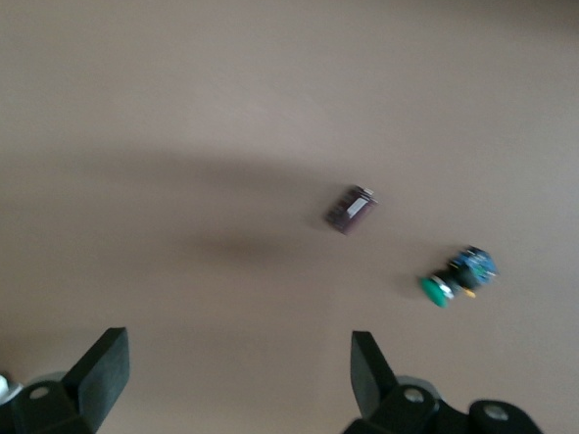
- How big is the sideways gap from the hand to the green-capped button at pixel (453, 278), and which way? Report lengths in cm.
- Maybe 22.8 cm right.
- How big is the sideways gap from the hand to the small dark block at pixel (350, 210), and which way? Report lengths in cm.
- Maybe 10.4 cm right.
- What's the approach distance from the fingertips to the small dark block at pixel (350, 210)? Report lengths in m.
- 0.259 m more.
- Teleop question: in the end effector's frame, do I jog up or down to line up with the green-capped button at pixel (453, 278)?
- Shift down.
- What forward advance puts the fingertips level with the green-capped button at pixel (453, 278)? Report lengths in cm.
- 26.6 cm or so.
